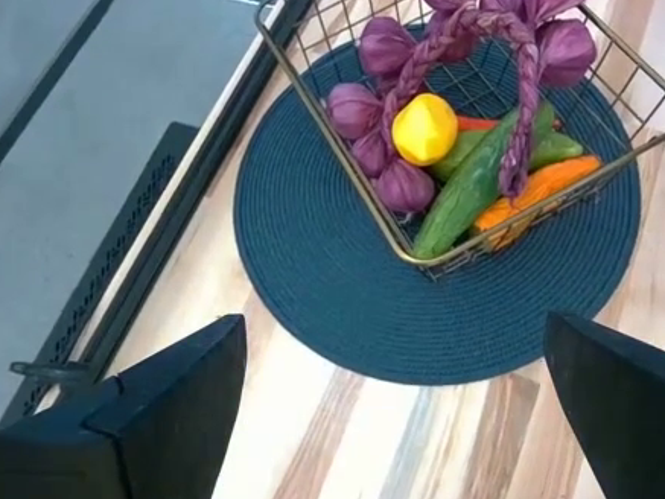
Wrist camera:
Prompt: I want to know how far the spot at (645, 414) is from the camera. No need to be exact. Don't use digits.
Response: seventy-three millimetres

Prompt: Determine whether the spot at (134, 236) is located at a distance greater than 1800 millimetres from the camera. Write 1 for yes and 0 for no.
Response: 0

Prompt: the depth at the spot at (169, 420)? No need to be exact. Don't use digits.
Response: seventy-two millimetres

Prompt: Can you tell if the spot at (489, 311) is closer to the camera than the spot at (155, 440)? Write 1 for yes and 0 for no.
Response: 0

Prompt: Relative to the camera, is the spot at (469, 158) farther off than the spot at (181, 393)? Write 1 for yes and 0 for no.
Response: 1

